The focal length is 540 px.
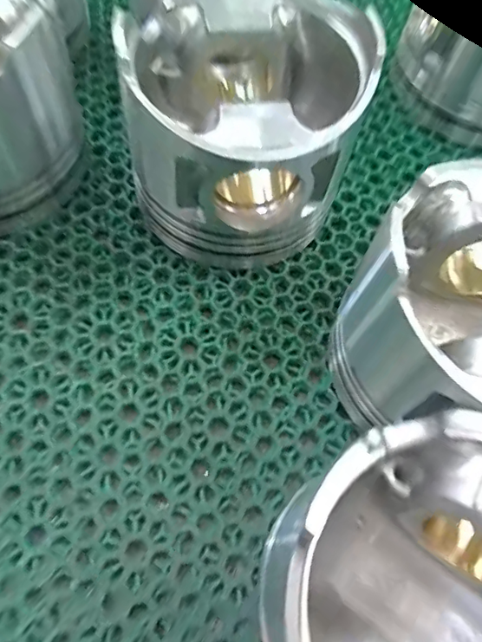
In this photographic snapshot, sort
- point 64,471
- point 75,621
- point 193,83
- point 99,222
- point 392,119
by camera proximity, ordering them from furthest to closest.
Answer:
point 392,119 > point 99,222 > point 193,83 > point 64,471 > point 75,621

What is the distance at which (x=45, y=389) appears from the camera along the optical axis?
0.830ft

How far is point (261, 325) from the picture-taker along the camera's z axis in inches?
10.87

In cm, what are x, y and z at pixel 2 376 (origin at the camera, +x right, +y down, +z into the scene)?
(-11.4, 2.6, 25.4)

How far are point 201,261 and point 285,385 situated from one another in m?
0.08

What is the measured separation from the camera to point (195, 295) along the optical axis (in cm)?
28.0

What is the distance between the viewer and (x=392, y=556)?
0.20 m

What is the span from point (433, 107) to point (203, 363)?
0.761ft

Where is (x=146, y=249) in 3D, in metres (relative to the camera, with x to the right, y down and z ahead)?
(-0.051, -0.039, 0.290)

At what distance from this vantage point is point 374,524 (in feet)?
0.68

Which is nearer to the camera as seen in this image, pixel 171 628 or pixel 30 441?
pixel 171 628

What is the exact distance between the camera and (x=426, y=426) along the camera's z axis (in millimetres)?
176

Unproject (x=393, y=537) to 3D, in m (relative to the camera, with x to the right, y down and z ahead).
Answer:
(0.058, 0.083, 0.206)

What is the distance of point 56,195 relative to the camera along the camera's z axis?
290 mm

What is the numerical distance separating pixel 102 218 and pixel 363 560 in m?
0.21

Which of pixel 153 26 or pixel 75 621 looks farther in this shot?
pixel 153 26

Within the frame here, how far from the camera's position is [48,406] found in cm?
25.0

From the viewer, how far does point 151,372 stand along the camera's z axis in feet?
0.86

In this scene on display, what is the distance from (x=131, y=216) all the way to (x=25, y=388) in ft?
0.36

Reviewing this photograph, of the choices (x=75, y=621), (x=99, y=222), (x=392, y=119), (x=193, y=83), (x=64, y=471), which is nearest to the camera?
(x=75, y=621)

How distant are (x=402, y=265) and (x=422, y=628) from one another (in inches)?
5.22

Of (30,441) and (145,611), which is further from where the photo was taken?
(30,441)

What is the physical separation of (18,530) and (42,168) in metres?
0.17
